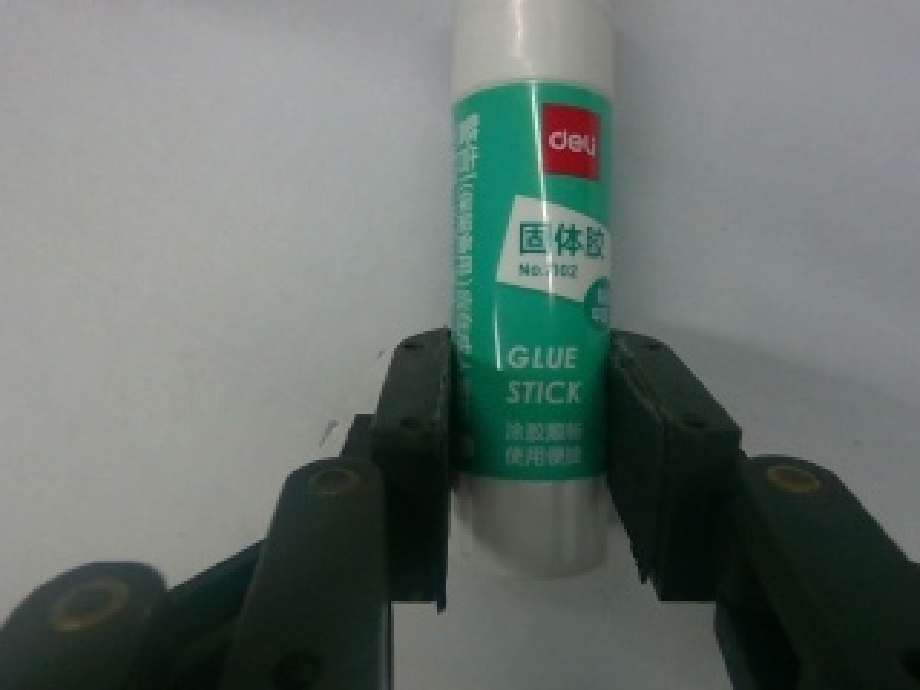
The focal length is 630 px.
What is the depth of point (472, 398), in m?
0.084
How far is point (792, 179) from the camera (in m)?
0.104
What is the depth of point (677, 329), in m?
0.110
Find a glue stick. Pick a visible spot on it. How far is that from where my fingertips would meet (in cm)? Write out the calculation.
Where the fingertips would meet: at (522, 392), depth ~ 11.2 cm
Glue stick: at (530, 44), depth ~ 7.6 cm
Ahead = object depth - fingertip depth = 7.6 - 11.2 = -3.6 cm
Right of the fingertips ~ -0.2 cm
Down from the fingertips ~ -4.5 cm
Distance = sqrt(ahead**2 + right**2 + down**2) = sqrt((-3.6)**2 + (-0.2)**2 + (-4.5)**2) = 5.8 cm
